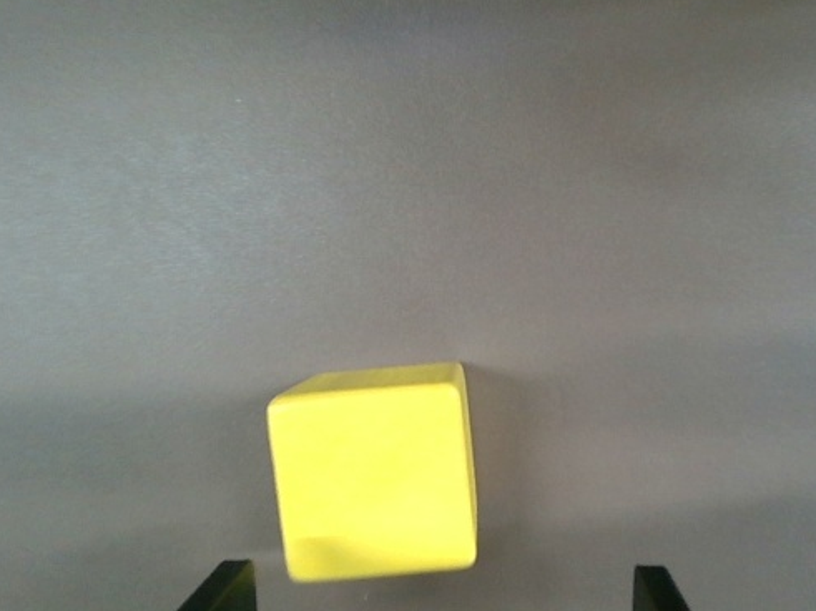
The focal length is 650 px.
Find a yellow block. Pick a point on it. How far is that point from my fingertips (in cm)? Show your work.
Where the fingertips would meet: at (450, 581), depth ≈ 16.4 cm
Yellow block: at (373, 454), depth ≈ 16.3 cm
Forward = object depth - fingertip depth = 16.3 - 16.4 = -0.1 cm
Right of the fingertips ≈ -2.0 cm
Down from the fingertips ≈ -3.3 cm
Distance = sqrt(forward^2 + right^2 + down^2) = sqrt((-0.1)^2 + (-2.0)^2 + (-3.3)^2) = 3.9 cm
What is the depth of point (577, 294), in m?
0.21
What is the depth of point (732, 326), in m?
0.21
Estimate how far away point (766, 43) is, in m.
0.20
